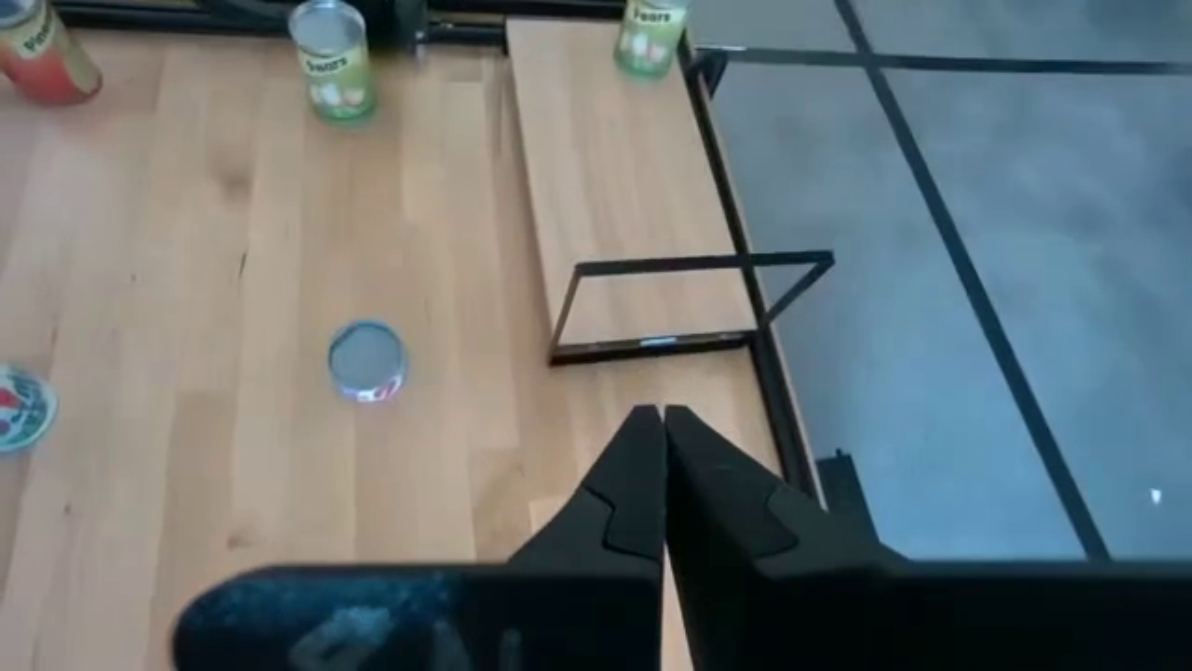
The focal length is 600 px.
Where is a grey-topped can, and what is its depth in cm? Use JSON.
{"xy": [365, 353], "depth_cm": 52.1}
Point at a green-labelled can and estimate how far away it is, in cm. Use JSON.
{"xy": [639, 30], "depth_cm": 63.4}
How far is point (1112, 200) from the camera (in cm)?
214.4
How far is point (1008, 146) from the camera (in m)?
2.169
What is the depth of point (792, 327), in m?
1.651
